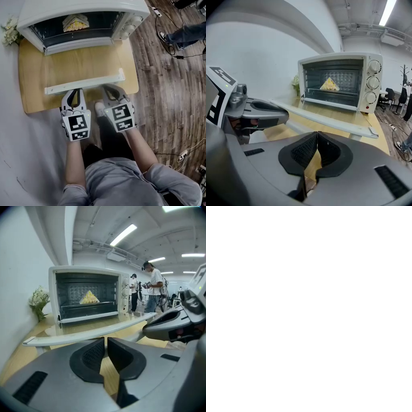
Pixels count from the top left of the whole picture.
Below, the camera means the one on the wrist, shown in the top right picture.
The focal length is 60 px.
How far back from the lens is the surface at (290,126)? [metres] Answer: 0.144 metres
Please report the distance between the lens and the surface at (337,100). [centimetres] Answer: 29.8 centimetres
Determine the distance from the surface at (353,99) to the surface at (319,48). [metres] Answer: 0.984 metres
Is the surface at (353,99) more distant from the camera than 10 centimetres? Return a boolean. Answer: True
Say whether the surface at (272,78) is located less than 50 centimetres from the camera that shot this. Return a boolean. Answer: True
